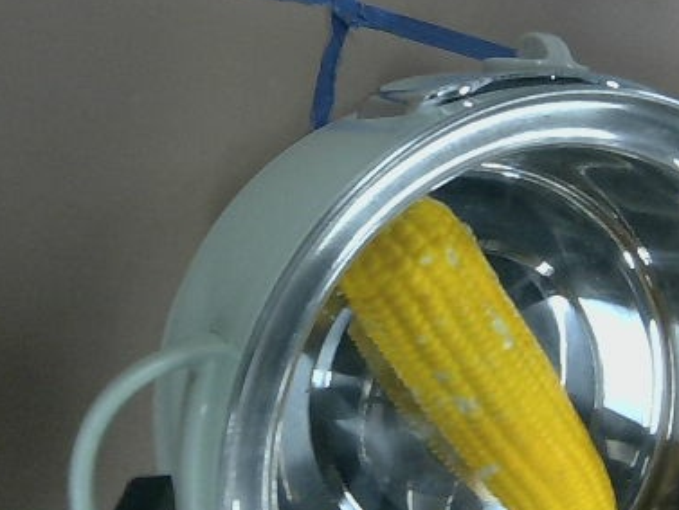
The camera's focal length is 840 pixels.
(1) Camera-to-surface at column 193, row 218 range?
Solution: ~13.7 inches
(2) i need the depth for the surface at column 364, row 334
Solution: ~13.0 inches
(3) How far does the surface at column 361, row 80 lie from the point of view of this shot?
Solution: ~14.2 inches
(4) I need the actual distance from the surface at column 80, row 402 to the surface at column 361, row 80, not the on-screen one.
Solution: ~6.9 inches
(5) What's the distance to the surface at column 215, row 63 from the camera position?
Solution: ~13.4 inches
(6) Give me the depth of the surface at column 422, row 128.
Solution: ~9.2 inches
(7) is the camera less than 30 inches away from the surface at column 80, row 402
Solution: Yes
